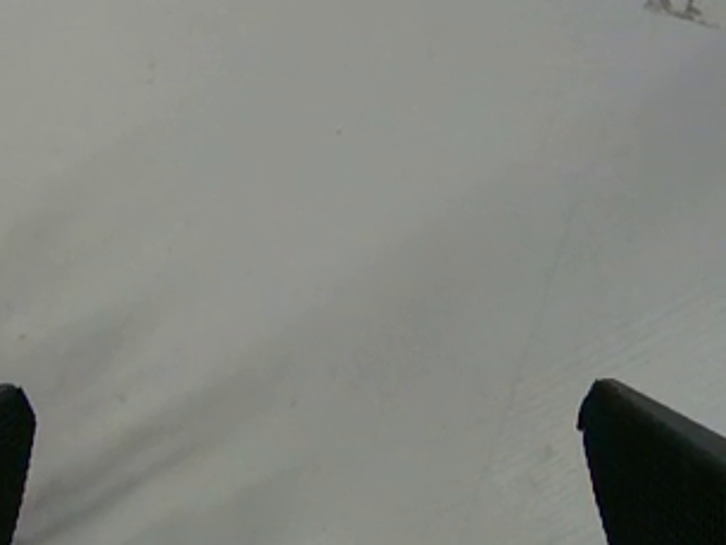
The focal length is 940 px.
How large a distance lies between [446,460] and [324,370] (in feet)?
0.232

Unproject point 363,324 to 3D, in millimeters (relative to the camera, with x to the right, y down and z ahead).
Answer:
(0, 24, 435)

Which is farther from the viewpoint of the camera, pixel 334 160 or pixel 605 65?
pixel 334 160

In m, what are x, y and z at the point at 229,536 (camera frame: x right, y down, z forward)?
(-0.062, 0.122, 0.429)

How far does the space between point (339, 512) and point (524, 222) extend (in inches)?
6.04

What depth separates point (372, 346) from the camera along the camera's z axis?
1.415ft

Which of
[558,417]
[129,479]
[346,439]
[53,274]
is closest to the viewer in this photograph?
[558,417]

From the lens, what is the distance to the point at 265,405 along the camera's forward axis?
441 mm

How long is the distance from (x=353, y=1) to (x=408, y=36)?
0.127 feet

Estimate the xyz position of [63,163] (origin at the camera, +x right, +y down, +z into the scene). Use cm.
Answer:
(-16.9, -6.1, 51.8)

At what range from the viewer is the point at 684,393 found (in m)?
0.383

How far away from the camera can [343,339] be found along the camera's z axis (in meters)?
0.437

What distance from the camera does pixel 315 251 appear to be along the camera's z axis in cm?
45.3

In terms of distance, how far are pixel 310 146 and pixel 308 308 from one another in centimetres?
8.3

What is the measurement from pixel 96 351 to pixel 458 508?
20.4 cm

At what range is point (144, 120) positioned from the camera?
1.665ft

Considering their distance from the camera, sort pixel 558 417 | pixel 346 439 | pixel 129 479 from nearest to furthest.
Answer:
pixel 558 417 < pixel 346 439 < pixel 129 479

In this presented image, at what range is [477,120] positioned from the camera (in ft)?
1.456

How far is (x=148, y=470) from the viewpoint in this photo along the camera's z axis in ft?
1.481

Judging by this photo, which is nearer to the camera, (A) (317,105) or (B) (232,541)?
(B) (232,541)

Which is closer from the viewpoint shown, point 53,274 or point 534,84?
point 534,84

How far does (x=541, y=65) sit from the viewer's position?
1.445 ft

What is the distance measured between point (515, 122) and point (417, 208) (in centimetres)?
6.0
